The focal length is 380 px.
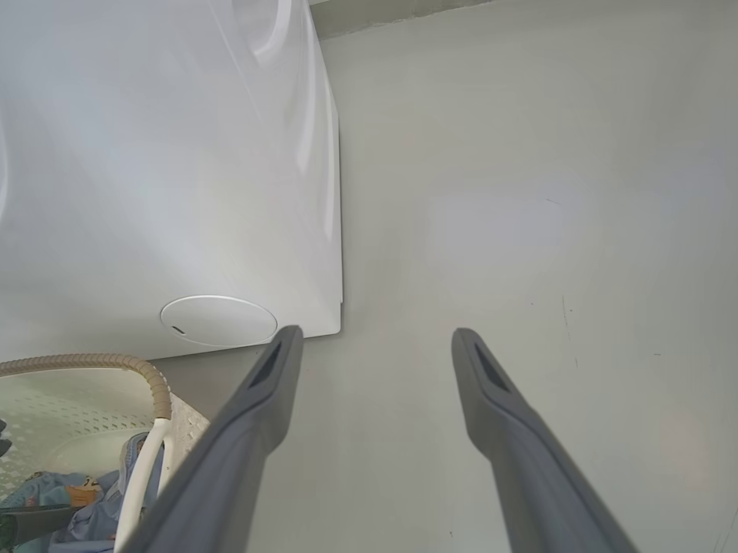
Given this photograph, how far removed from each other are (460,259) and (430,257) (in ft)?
0.113

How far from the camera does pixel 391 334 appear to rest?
0.401 metres

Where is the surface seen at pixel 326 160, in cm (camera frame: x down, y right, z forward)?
(-14.2, -5.1, 46.0)

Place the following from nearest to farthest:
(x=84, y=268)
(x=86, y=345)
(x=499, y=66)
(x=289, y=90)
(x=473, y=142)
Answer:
(x=84, y=268), (x=289, y=90), (x=86, y=345), (x=473, y=142), (x=499, y=66)

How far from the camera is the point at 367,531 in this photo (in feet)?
1.012

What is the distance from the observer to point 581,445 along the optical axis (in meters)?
0.309

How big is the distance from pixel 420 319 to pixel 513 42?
0.563 metres

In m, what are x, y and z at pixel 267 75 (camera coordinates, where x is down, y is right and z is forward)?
(-0.146, -0.073, 0.268)

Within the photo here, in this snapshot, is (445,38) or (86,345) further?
(445,38)

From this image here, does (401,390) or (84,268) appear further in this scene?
(401,390)

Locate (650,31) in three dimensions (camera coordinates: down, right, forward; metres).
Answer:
(-0.406, 0.466, 0.595)

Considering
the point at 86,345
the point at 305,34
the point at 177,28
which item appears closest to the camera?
the point at 177,28

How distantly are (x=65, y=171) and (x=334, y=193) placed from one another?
30.3cm

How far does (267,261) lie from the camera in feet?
0.936

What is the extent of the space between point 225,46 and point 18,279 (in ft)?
0.819

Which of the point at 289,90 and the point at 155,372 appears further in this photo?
the point at 289,90

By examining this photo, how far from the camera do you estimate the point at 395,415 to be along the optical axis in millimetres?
355

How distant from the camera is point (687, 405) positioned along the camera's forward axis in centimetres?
30.7

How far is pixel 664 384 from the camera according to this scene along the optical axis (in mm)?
319

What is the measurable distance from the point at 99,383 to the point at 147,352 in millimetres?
84

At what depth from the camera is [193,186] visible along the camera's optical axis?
0.220 m

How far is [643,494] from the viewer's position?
0.282 m

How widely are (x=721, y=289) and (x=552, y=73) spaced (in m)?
0.411
